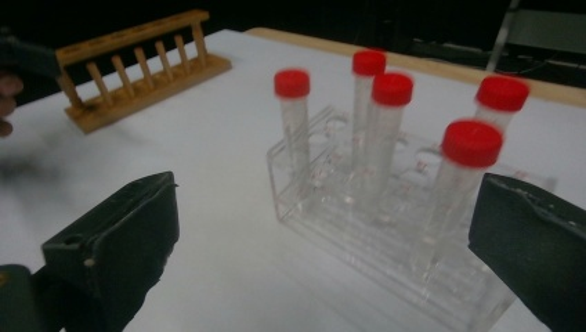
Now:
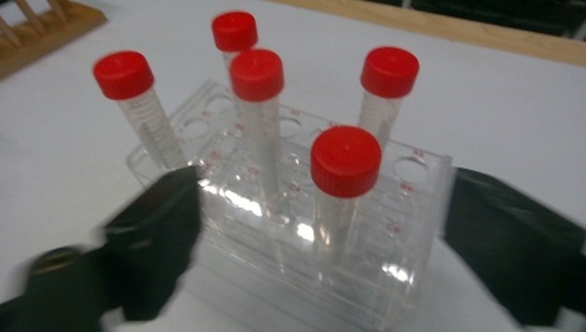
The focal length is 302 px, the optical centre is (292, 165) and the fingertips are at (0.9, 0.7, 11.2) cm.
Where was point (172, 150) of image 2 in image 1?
[300, 150]
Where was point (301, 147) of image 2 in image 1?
[402, 165]
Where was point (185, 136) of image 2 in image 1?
[311, 141]
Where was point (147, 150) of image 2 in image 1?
[287, 144]
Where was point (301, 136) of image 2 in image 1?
[407, 153]
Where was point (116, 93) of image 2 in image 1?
[286, 94]
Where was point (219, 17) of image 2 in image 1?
[358, 53]
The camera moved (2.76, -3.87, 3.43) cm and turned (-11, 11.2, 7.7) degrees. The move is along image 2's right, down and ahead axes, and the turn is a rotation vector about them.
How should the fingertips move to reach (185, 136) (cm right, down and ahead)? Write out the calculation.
Same point in image 1: (311, 141)
Lens distortion: small
Corrected for the turn = (311, 141) rotated by (11, -11.2, -7.7) degrees = (244, 82)
Shift in x = 244 − 185 = 59 px
Pixels from centre = 244 − 292 = -48 px
Depth = (focal length × move right − pixels from centre × move ahead) / shift = (302 × 2.76 − (-48) × 3.43) / 59 = (833.52 − (-164.64)) / 59 = 998.16 / 59 = 16.9 cm
Right of the camera = (x − centre x) × depth / focal length = (185 − 292) × 16.9 / 302 = -6.0 cm
Down from the camera = (y − centre y) × depth / focal length = (136 − 165) × 16.9 / 302 = -1.6 cm
Offset = (right, down, depth) − fingertips = (-6.0, -1.6, 16.9) − (0.9, 0.7, 11.2) = (-6.9, -2.3, 5.7) cm
Would closing now pinch that exact spot? no
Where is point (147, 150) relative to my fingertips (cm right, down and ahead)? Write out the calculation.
Same point in image 1: (287, 144)
Lens distortion: small
Corrected for the turn = (287, 144) rotated by (11, -11.2, -7.7) degrees = (219, 88)
Shift in x = 219 − 147 = 72 px
Pixels from centre = 219 − 292 = -73 px
Depth = (focal length × move right − pixels from centre × move ahead) / shift = (302 × 2.76 − (-73) × 3.43) / 72 = (833.52 − (-250.39)) / 72 = 1083.91 / 72 = 15.1 cm
Right of the camera = (x − centre x) × depth / focal length = (147 − 292) × 15.1 / 302 = -7.2 cm
Down from the camera = (y − centre y) × depth / focal length = (150 − 165) × 15.1 / 302 = -0.8 cm
Offset = (right, down, depth) − fingertips = (-7.2, -0.8, 15.1) − (0.9, 0.7, 11.2) = (-8.1, -1.5, 3.9) cm
Would closing now pinch that exact spot? no
